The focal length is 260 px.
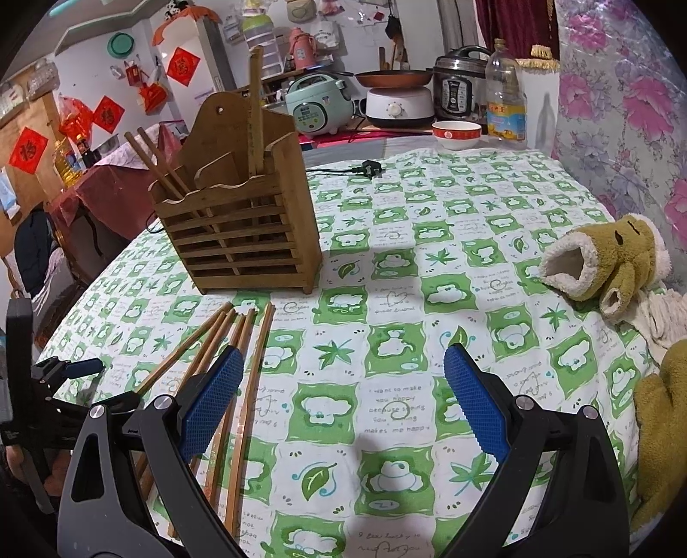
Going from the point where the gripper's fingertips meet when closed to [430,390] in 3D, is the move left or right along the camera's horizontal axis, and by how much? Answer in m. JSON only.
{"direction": "right", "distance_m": 0.054}

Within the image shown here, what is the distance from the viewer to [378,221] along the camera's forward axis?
1.037 feet

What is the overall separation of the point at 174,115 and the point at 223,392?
3248 mm

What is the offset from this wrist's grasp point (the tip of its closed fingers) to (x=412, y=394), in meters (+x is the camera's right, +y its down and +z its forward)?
(0.043, 0.040, 0.024)

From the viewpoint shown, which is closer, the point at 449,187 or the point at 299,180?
the point at 299,180

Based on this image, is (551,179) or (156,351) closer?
(156,351)

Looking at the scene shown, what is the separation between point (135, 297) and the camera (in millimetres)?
293

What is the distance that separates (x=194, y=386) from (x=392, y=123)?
82.1 centimetres

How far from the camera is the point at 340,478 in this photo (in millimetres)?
119

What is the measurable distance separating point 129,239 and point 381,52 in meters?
2.36

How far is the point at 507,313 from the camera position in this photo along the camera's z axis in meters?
0.18

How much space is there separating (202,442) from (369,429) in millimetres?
105

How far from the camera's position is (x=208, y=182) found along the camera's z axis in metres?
0.19

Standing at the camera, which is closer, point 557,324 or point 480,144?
point 557,324

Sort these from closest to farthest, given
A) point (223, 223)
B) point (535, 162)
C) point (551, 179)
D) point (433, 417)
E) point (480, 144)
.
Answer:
point (433, 417) → point (223, 223) → point (551, 179) → point (535, 162) → point (480, 144)

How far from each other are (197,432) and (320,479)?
9.4 cm

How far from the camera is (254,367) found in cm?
18.6

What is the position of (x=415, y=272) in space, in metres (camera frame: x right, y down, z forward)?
(0.066, -0.002, 0.238)

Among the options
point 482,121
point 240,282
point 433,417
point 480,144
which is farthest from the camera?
point 482,121

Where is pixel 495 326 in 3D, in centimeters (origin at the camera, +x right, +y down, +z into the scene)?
(11.5, 4.0, 17.5)

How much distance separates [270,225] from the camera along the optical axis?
206mm

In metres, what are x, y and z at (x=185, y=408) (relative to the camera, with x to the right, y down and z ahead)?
(-0.051, 0.043, 0.066)

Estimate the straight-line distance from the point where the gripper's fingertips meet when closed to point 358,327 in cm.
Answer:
7.5

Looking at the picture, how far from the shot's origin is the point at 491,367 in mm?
152

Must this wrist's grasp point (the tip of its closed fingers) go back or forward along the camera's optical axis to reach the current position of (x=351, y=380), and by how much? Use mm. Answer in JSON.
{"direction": "forward", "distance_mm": 41}

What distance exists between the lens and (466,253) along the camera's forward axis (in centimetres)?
24.2

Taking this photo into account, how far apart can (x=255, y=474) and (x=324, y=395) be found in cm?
7.4
